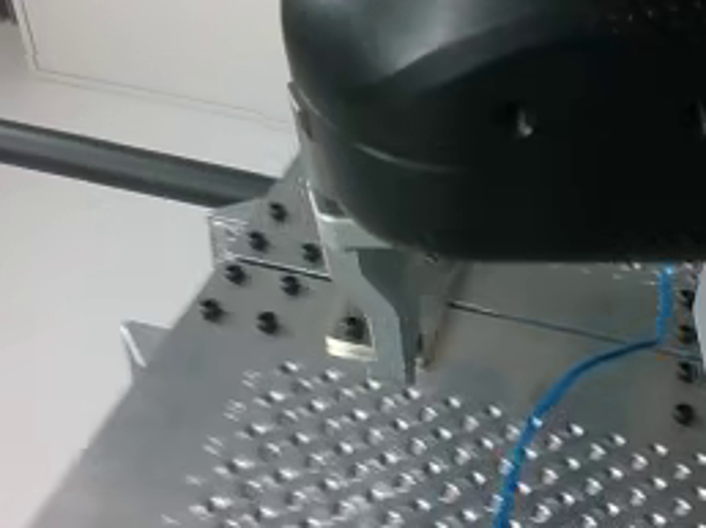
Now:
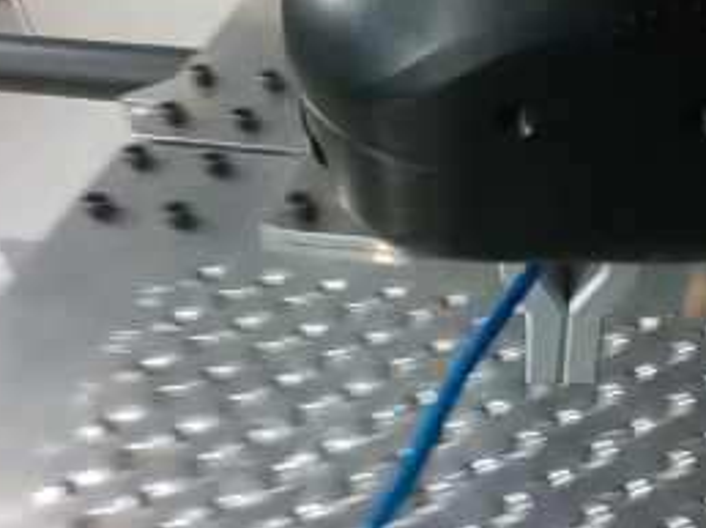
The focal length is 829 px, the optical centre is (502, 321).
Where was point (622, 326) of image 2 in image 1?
[562, 431]
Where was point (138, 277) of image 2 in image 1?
[240, 364]
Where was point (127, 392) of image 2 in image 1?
[239, 446]
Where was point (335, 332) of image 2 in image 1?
[375, 418]
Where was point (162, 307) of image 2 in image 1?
[259, 388]
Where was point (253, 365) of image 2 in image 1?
[320, 435]
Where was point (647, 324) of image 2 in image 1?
[577, 431]
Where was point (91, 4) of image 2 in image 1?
[97, 44]
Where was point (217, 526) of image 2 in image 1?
out of view
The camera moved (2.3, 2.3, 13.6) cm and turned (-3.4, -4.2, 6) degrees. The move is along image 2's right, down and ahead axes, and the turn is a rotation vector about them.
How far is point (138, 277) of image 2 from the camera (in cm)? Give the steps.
In image 1: (240, 364)
Lens distortion: small
Corrected for the turn = (240, 364) rotated by (3.4, 4.2, -6) degrees = (309, 338)
Disparity in x = 309 - 138 = 171 px
Pixels from centre = 309 - 502 = -193 px
Depth = (focal length * move right - pixels from centre * move ahead) / disparity = (829 * 2.3 - (-193) * 13.6) / 171 = (1906.7 - (-2624.8)) / 171 = 4531.5 / 171 = 26.5 cm
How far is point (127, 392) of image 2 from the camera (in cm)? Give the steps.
In image 1: (239, 446)
Lens distortion: small
Corrected for the turn = (239, 446) rotated by (3.4, 4.2, -6) degrees = (318, 417)
Disparity in x = 318 - 127 = 191 px
Pixels from centre = 318 - 502 = -184 px
Depth = (focal length * move right - pixels from centre * move ahead) / disparity = (829 * 2.3 - (-184) * 13.6) / 191 = (1906.7 - (-2502.4)) / 191 = 4409.1 / 191 = 23.1 cm
